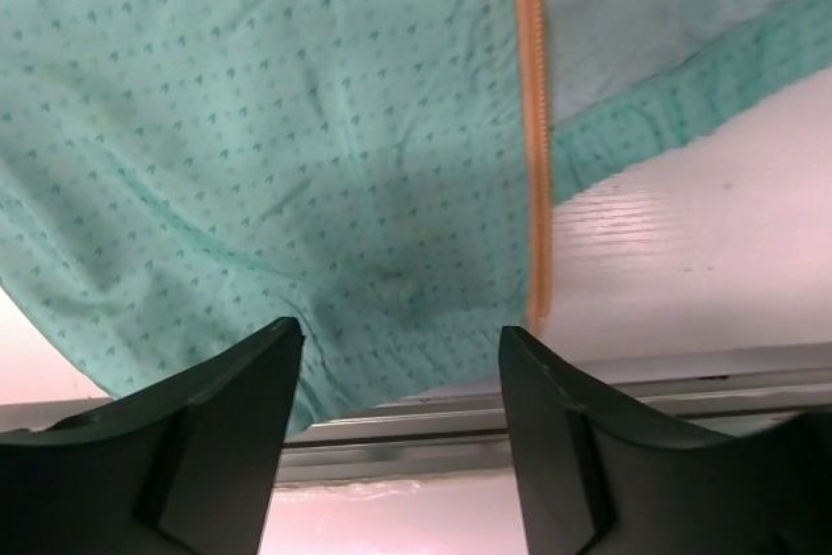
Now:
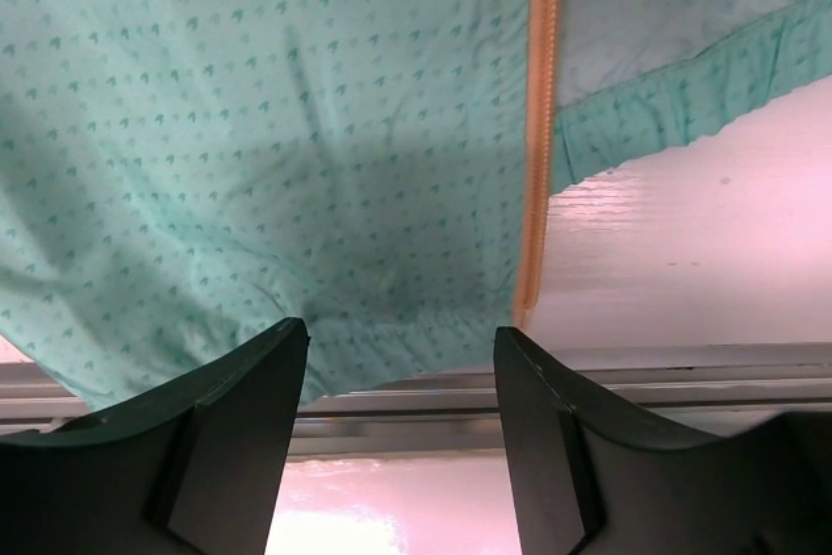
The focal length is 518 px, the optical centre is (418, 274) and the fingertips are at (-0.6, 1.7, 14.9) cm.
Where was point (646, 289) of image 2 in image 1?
[665, 297]
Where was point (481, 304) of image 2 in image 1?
[496, 313]
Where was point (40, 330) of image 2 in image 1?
[89, 349]
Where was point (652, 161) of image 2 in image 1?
[654, 168]
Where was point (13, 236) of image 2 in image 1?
[68, 267]
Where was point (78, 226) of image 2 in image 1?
[122, 254]
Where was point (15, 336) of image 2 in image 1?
[69, 353]
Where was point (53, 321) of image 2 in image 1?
[99, 340]
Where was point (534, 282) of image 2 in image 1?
[545, 290]
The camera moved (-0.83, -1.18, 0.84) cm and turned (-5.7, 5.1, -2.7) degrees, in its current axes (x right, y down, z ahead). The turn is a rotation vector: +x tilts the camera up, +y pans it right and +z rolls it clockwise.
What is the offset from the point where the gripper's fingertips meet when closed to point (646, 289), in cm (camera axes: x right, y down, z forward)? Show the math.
In image 1: (665, 297)
Lens distortion: small
Without the rotation = (665, 297) rotated by (5.7, -5.1, 2.7) degrees = (610, 256)
Parallax in x = 610 − 646 = -36 px
Pixels from centre = 610 − 418 = 192 px
Depth = (focal length × move right − pixels from centre × move ahead) ÷ parallax = (518 × (-0.83) − 192 × 0.84) ÷ (-36) = (-429.94 − 161.28) ÷ (-36) = -591.22 ÷ (-36) = 16.4 cm
Right of the camera = (x − centre x) × depth ÷ focal length = (646 − 418) × 16.4 ÷ 518 = 7.2 cm
Down from the camera = (y − centre y) × depth ÷ focal length = (289 − 274) × 16.4 ÷ 518 = 0.5 cm
From the fingertips = (right, down, depth) − fingertips = (7.2, 0.5, 16.4) − (-0.6, 1.7, 14.9) = (7.8, -1.2, 1.5) cm
If I closed now, would that point be between the fingertips? no
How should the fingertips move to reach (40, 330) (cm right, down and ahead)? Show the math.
In image 1: (89, 349)
Lens distortion: small
Without the rotation = (89, 349) rotated by (5.7, -5.1, 2.7) degrees = (21, 283)
Parallax in y = 283 − 330 = -47 px
Pixels from centre = 283 − 274 = 9 px
Depth = (focal length × move down − pixels from centre × move ahead) ÷ parallax = (518 × (-1.18) − 9 × 0.84) ÷ (-47) = (-611.24 − 7.56) ÷ (-47) = -618.8 ÷ (-47) = 13.2 cm
Right of the camera ≈ -9.8 cm
Down from the camera ≈ 1.5 cm
From the fingertips = (right, down, depth) − fingertips = (-9.8, 1.5, 13.2) − (-0.6, 1.7, 14.9) = (-9.2, -0.2, -1.7) cm
If I closed now, would that point be between the fingertips? no
